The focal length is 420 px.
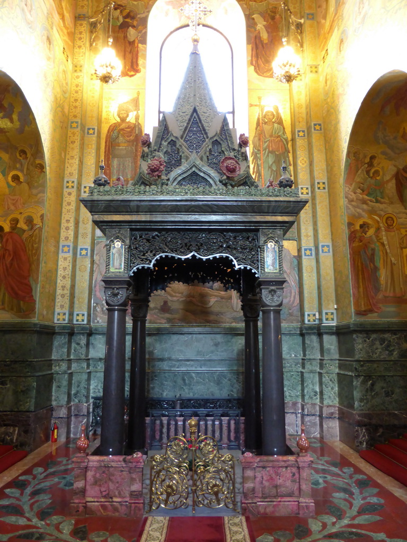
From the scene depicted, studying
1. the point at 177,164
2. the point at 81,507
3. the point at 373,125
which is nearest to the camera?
the point at 81,507

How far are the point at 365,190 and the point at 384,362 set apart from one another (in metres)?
4.14

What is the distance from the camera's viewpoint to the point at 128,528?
17.2 ft

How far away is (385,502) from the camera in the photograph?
6145 mm

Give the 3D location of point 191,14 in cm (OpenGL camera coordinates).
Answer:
(-26, 536, -870)

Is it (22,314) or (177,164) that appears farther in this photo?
(22,314)

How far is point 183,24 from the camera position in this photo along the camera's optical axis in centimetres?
1380

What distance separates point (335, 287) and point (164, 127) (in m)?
6.42

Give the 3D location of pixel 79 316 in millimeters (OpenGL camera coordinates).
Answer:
(-3384, -1234, -11359)

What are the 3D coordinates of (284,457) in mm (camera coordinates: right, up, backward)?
(1142, -2615, -5855)

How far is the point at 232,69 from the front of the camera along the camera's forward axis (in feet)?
44.5

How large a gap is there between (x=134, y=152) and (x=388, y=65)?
719cm

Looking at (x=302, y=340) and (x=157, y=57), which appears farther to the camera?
(x=157, y=57)

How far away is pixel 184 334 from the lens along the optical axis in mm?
11180

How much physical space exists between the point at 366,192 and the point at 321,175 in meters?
1.90

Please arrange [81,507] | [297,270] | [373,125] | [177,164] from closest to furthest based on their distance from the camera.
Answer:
[81,507]
[177,164]
[373,125]
[297,270]

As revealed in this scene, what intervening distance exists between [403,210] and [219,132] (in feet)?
17.8

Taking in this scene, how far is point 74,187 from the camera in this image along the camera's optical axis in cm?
1179

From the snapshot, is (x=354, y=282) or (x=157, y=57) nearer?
(x=354, y=282)

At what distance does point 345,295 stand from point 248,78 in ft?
24.3

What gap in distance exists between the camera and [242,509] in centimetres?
570

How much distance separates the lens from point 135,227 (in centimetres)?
647

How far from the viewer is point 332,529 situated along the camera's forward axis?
207 inches
